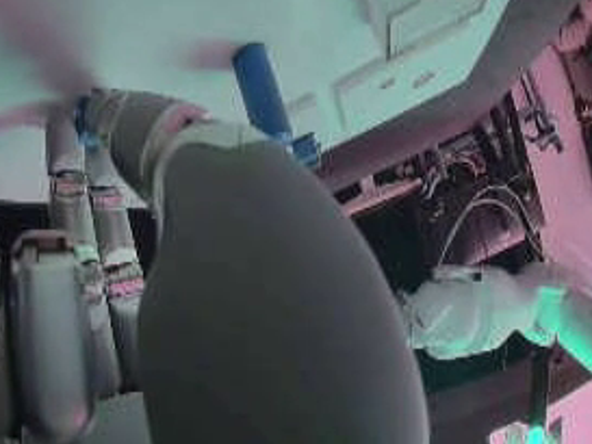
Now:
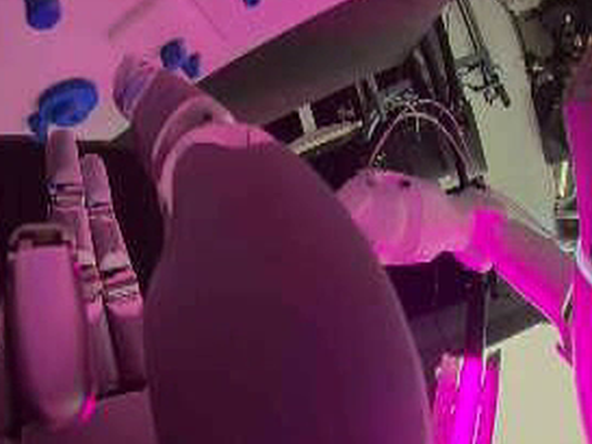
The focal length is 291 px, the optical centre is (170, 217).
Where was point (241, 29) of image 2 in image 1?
[361, 119]
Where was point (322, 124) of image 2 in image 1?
[381, 183]
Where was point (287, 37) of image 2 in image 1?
[390, 123]
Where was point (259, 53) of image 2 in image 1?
[363, 136]
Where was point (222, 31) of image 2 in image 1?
[346, 124]
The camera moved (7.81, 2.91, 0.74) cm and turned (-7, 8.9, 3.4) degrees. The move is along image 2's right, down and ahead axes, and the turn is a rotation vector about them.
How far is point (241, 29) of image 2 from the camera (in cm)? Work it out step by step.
Match in image 1: (361, 119)
Lens distortion: too large to triangulate
Estimated depth ≈ 26.2 cm
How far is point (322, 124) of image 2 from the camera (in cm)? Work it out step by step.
Match in image 1: (381, 183)
Lens distortion: too large to triangulate
Estimated depth ≈ 154.3 cm
